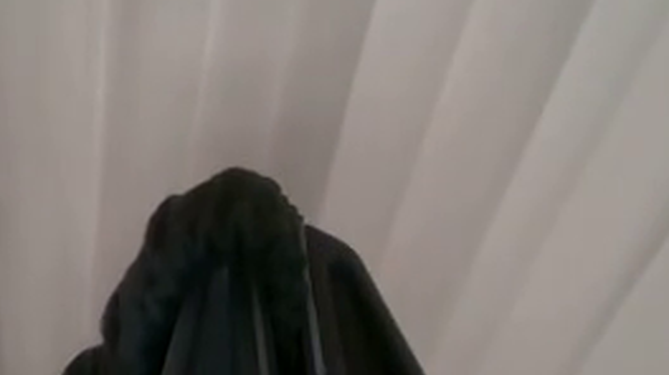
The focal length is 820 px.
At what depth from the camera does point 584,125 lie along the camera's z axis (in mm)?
874

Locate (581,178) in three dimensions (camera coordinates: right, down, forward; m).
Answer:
(0.256, -0.006, 0.914)

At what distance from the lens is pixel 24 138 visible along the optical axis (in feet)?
3.011

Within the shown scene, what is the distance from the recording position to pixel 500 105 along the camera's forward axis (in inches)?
34.11

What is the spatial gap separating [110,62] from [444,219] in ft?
1.333

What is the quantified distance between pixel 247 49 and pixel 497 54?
24.2 centimetres

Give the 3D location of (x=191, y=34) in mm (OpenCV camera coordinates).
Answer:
(-144, -153, 843)

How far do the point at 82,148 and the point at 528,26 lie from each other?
1.605ft

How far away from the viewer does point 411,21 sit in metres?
0.819

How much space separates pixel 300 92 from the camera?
0.874 meters

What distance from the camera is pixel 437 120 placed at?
34.70 inches

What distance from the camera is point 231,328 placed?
9.4 cm

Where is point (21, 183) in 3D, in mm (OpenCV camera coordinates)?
(-372, -7, 955)

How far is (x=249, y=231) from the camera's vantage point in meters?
0.100

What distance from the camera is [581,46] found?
32.40 inches

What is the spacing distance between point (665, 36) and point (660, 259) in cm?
27.6
